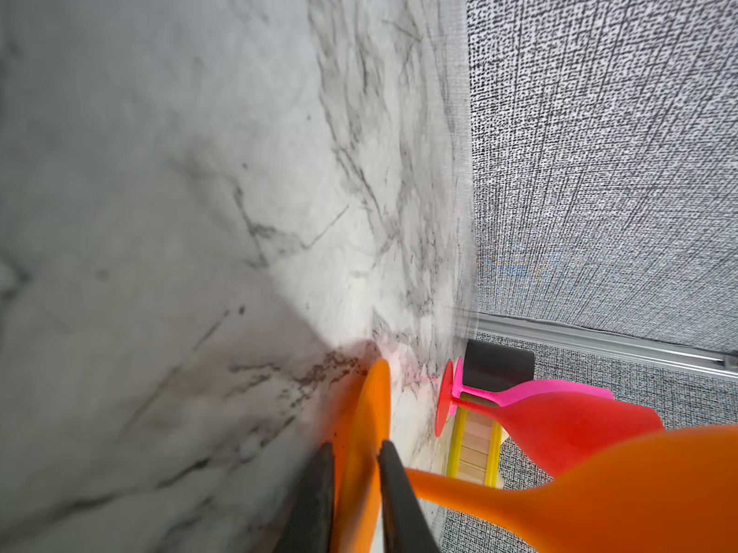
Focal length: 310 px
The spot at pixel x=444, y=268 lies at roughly 241 mm from the camera.
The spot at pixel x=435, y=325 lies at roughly 234 mm from the camera.
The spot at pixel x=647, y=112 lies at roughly 285 mm from the camera.
